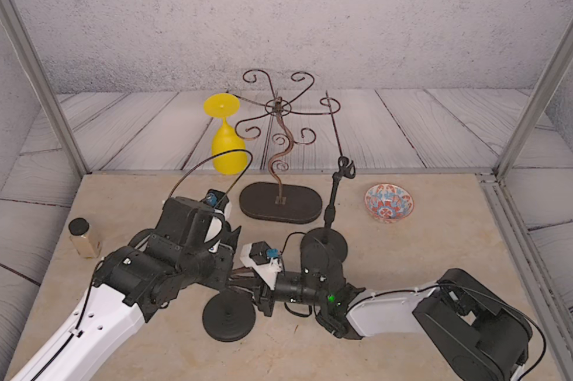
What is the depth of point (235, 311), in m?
0.95
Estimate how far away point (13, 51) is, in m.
0.96
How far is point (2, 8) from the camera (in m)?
0.89
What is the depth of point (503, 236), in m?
1.12
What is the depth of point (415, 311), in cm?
55.0
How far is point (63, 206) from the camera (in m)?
1.17
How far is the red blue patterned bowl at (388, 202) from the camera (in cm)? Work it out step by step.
Actual span ≈ 11.4 cm
Opposite edges: (367, 212), (408, 191)
Span in the image = sqrt((408 - 367)^2 + (212 - 191)^2) = 46 px
Focal length ≈ 440 px
Depth = focal length * actual span / span in the image = 440 * 11.4 / 46 = 109.0 cm
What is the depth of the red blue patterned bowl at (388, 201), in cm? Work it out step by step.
Actual span ≈ 11.5 cm
Opposite edges: (378, 181), (398, 221)
Span in the image = sqrt((398 - 378)^2 + (221 - 181)^2) = 45 px
Depth = focal length * actual span / span in the image = 440 * 11.5 / 45 = 112.4 cm
